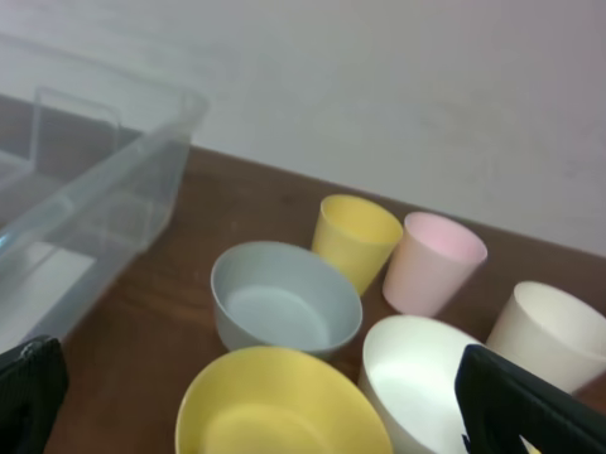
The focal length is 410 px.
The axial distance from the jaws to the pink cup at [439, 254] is 0.229 m.
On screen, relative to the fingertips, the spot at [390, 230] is higher.
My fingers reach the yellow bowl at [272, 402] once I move 0.010 m to the right, 0.147 m down and 0.125 m forward.
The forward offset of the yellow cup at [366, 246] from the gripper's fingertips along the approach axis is 0.227 m.
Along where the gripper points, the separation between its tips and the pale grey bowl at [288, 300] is 0.235 m.
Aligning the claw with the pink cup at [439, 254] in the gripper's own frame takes 0.152 m to the right and 0.092 m down.
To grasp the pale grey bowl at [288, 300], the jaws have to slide right.
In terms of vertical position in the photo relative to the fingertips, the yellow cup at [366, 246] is further up.
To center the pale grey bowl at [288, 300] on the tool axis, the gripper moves 0.028 m to the right and 0.143 m down.
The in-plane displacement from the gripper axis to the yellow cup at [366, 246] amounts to 0.090 m to the right and 0.084 m down.
